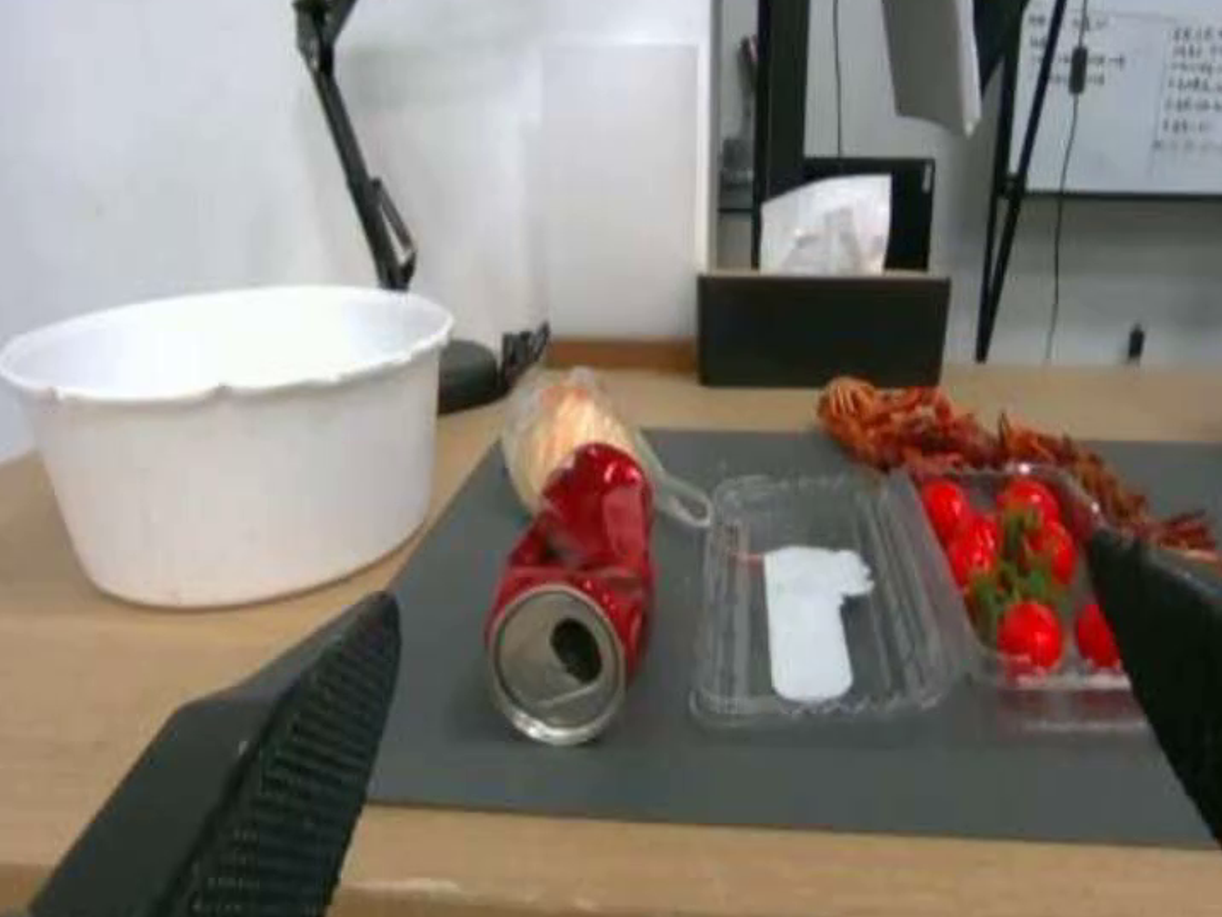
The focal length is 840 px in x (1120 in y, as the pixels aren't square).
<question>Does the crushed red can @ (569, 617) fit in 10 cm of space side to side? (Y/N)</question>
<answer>Y</answer>
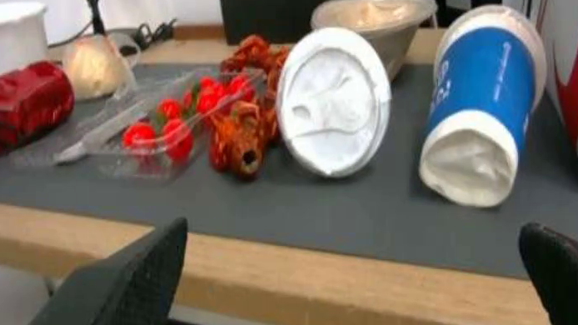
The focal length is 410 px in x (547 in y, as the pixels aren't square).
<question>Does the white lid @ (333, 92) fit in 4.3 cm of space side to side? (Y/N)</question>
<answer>N</answer>
